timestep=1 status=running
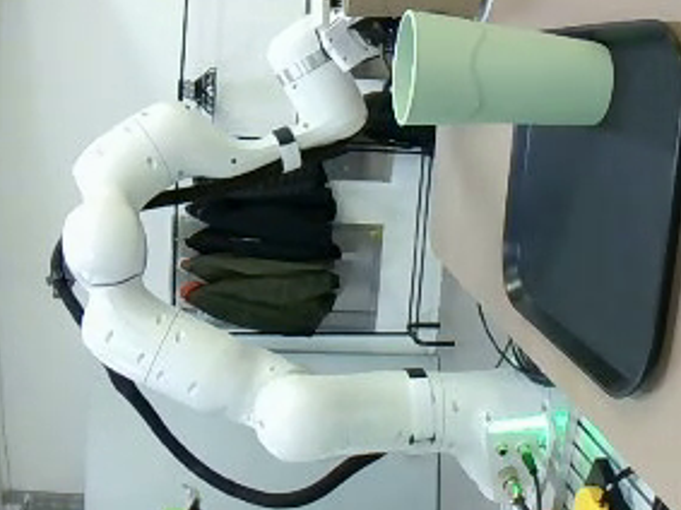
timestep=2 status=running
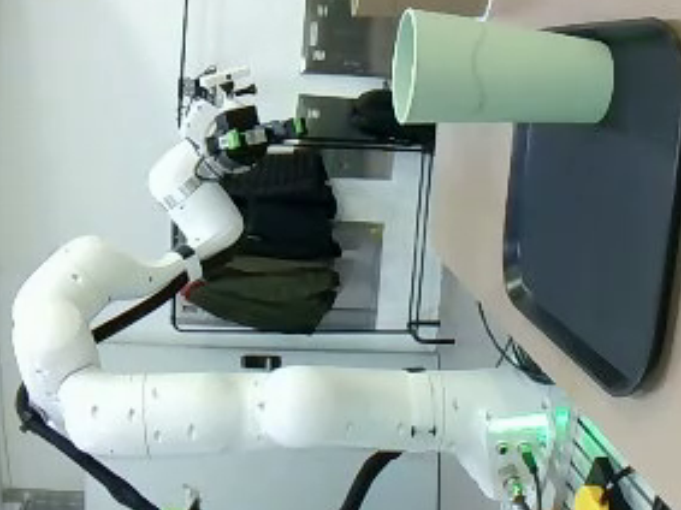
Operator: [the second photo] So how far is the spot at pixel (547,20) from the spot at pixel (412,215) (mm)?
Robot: That's roughly 3777 mm.
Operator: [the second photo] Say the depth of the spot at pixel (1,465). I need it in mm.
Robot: That's 4221 mm.
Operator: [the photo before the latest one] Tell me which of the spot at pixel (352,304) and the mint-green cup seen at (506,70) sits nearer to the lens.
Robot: That would be the mint-green cup seen at (506,70).
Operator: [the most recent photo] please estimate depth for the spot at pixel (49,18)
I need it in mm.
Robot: It's about 3835 mm away.
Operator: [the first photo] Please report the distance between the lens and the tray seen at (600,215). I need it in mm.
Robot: Somewhere near 644 mm.
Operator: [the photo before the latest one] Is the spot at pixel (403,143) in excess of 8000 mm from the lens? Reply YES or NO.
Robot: NO
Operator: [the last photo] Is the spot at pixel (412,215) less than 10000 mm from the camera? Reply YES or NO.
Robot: YES
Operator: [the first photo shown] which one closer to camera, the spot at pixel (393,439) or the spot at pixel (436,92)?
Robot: The spot at pixel (436,92).
